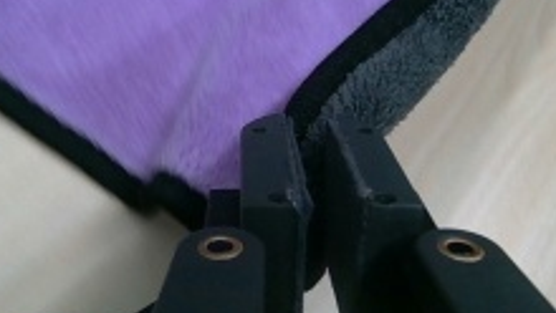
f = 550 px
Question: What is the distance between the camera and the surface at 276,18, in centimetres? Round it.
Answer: 22 centimetres or so.

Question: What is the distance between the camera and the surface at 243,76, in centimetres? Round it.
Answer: 20 centimetres or so.

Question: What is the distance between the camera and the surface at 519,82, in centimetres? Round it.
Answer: 24 centimetres or so.

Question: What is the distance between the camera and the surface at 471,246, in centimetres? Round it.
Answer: 7 centimetres or so.

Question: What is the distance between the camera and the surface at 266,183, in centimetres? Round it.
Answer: 9 centimetres or so.

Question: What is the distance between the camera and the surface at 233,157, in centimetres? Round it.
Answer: 18 centimetres or so.

